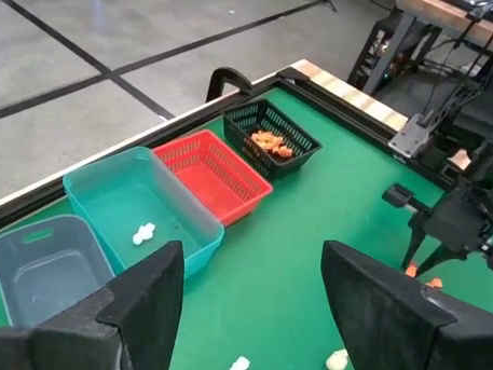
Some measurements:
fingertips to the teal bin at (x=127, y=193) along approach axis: 38.5 centimetres
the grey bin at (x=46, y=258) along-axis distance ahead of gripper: 27.1 centimetres
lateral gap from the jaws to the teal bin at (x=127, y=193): 14.8 centimetres to the left
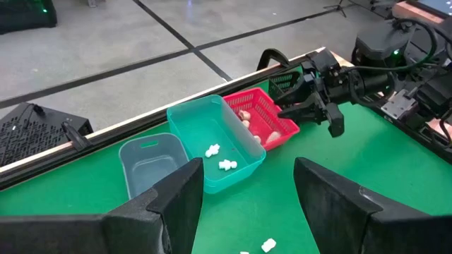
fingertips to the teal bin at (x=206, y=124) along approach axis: 39.7 centimetres
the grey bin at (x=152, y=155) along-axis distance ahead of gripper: 29.4 centimetres
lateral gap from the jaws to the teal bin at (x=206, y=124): 6.1 centimetres to the left
